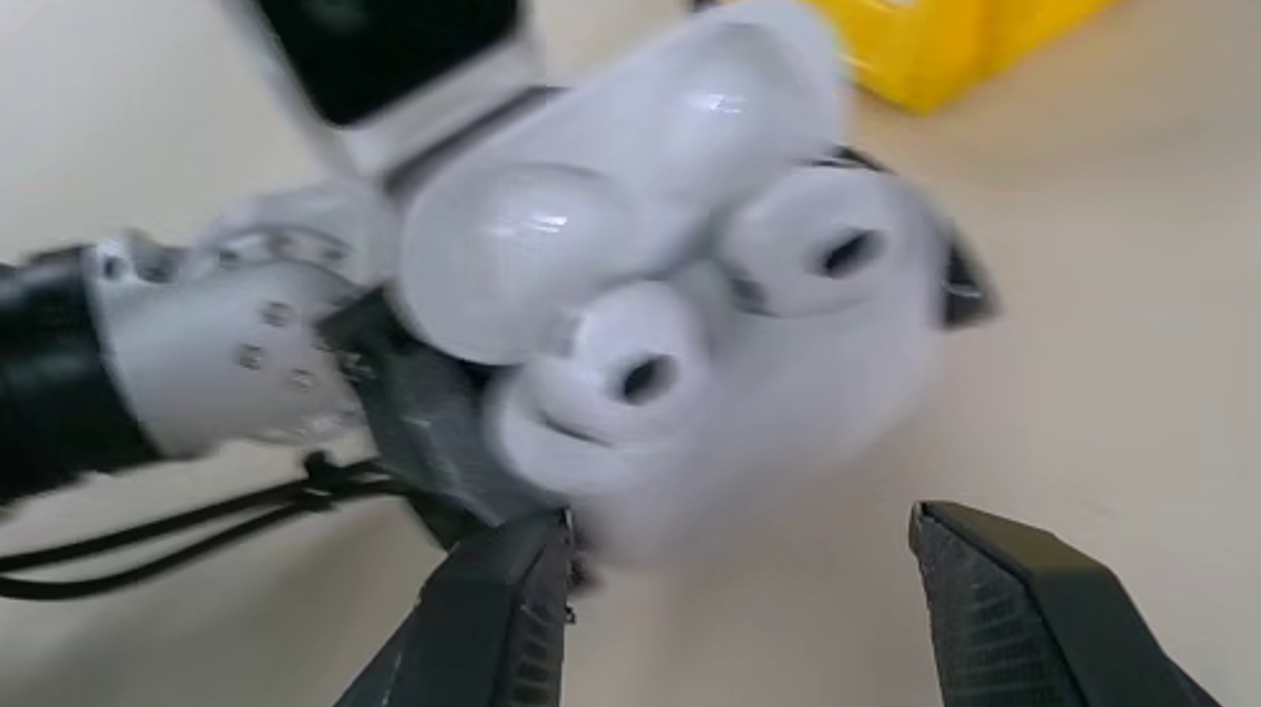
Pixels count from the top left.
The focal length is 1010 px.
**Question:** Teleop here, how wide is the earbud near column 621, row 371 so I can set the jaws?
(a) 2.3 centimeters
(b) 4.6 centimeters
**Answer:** a

